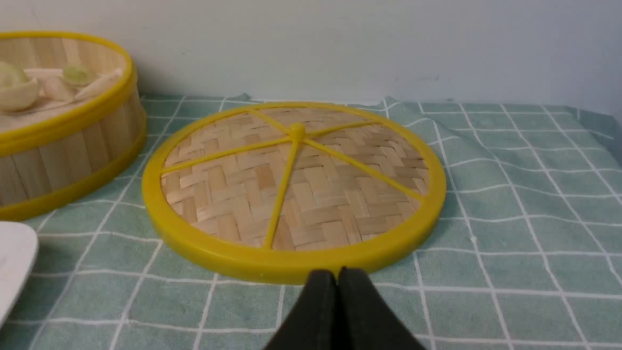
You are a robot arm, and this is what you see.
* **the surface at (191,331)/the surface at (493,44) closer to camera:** surface at (191,331)
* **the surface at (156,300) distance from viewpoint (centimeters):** 31.4
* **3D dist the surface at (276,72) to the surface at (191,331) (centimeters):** 33.6
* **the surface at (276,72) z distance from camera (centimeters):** 55.4
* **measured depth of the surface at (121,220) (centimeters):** 37.9
